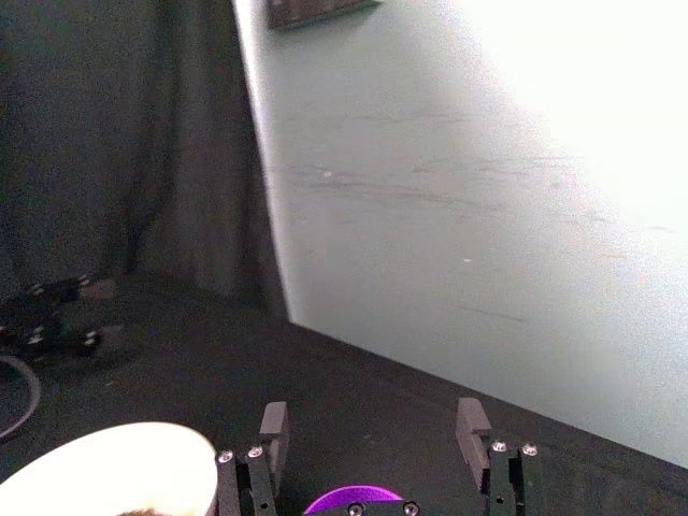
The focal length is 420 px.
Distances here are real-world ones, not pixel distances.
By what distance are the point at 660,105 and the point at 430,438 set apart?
19.32 inches

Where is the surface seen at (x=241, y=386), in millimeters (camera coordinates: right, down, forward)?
(-116, 146, 482)

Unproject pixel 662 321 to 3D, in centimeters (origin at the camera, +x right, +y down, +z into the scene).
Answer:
(44.1, 8.8, 57.9)

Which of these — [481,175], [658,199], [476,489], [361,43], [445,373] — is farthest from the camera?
[445,373]

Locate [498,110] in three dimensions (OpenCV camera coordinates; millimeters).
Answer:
(237, -227, 645)

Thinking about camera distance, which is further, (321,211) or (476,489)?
(321,211)

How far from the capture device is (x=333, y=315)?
1.01 metres

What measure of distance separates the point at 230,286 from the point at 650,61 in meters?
0.87

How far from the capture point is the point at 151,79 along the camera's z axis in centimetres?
84.8

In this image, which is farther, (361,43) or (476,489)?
(361,43)

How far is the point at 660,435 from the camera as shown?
62.0cm

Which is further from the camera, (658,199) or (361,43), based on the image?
(361,43)

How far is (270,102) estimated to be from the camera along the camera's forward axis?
38.07 inches

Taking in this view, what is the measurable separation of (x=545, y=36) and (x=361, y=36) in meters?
0.33

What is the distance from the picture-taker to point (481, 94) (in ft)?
2.15

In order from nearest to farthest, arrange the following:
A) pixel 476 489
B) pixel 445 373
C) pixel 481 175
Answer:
1. pixel 476 489
2. pixel 481 175
3. pixel 445 373

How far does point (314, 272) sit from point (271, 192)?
223 millimetres

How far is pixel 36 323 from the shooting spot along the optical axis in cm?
38.8

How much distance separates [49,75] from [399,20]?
61.9 cm

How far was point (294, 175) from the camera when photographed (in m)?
0.97

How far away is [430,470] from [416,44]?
642 mm

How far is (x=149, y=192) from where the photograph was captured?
0.90 metres

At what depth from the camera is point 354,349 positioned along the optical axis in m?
0.53
